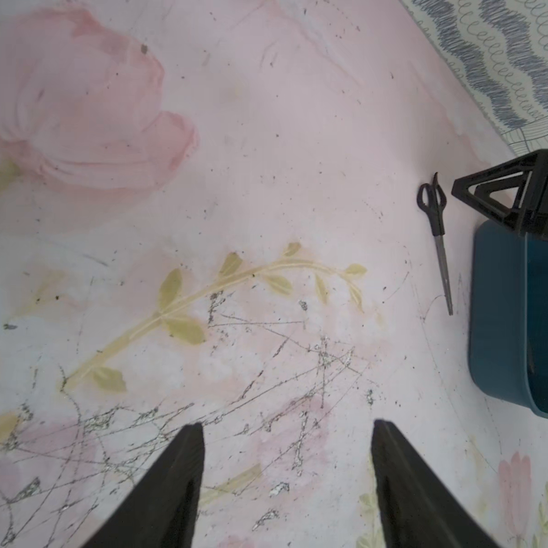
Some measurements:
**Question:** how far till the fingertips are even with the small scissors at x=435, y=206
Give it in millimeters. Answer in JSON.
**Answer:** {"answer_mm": 299}

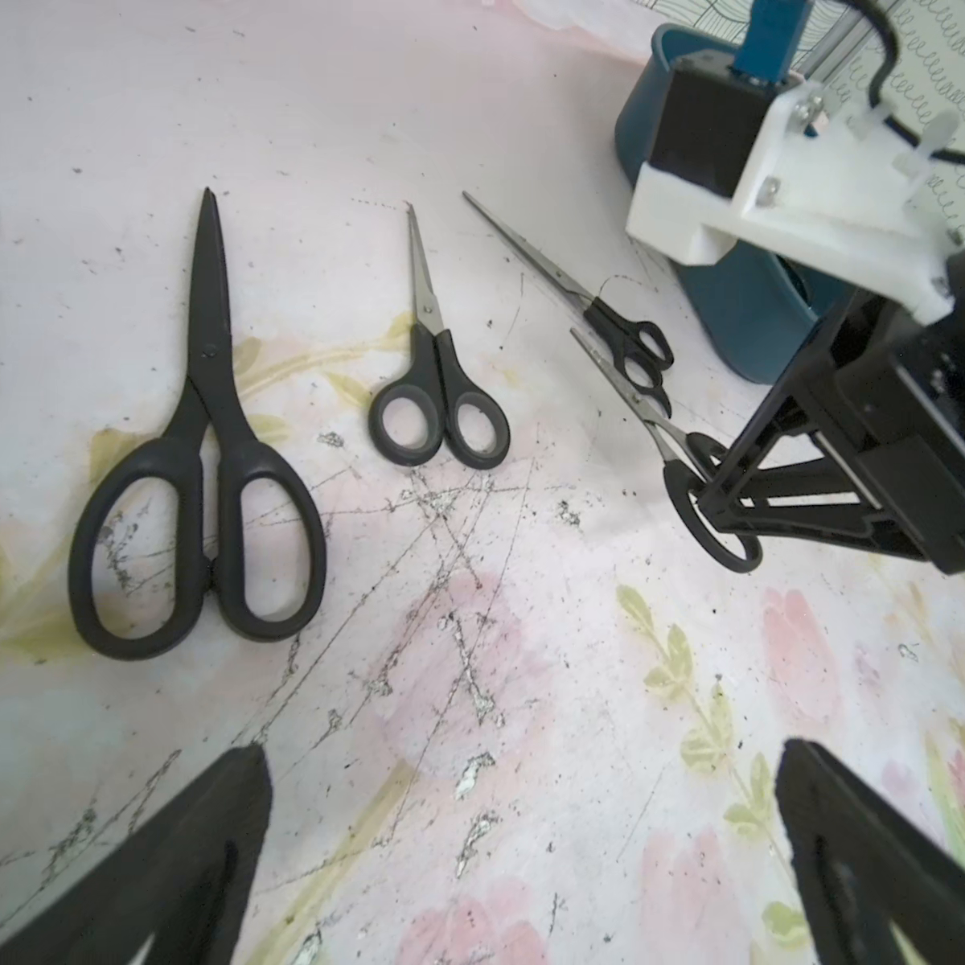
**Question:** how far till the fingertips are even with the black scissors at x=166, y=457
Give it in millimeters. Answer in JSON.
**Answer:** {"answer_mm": 98}

